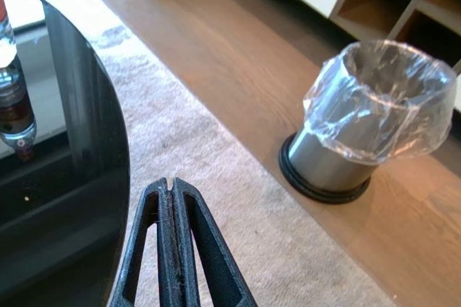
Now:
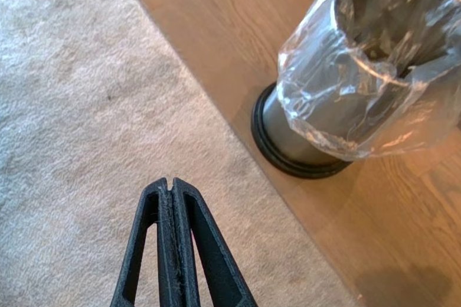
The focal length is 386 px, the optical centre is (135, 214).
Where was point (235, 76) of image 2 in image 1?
[261, 131]
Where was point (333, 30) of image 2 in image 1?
[346, 77]
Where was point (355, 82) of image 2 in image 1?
[369, 107]
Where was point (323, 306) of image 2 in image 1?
[365, 304]
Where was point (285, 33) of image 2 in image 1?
[296, 99]
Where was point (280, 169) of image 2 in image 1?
[309, 197]
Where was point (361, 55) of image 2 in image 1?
[369, 90]
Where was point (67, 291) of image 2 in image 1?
[143, 295]
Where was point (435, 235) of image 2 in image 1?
[446, 246]
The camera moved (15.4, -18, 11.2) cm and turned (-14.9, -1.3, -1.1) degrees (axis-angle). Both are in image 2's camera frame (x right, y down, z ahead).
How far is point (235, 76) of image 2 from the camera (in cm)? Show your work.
Same point in image 1: (261, 131)
Lens distortion: small
Corrected for the turn = (261, 131) rotated by (14.9, 1.3, 1.1) degrees = (286, 19)
Shift in y = 19 - 76 = -57 px
Pixels from centre = 19 - 214 = -195 px
Depth = (focal length · move down - pixels from centre · move ahead) / shift = (386 · (-18) - (-195) · 11.2) / (-57) = (-6948 - (-2184)) / (-57) = -4764 / (-57) = 83.6 cm
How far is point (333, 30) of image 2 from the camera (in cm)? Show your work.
Same point in image 1: (346, 77)
Lens distortion: small
Corrected for the turn = (346, 77) rotated by (14.9, 1.3, 1.1) degrees = (393, -49)
Shift in y = -49 - 30 = -79 px
Pixels from centre = -49 - 214 = -263 px
Depth = (focal length · move down - pixels from centre · move ahead) / shift = (386 · (-18) - (-263) · 11.2) / (-79) = (-6948 - (-2945.6)) / (-79) = -4002.4 / (-79) = 50.7 cm
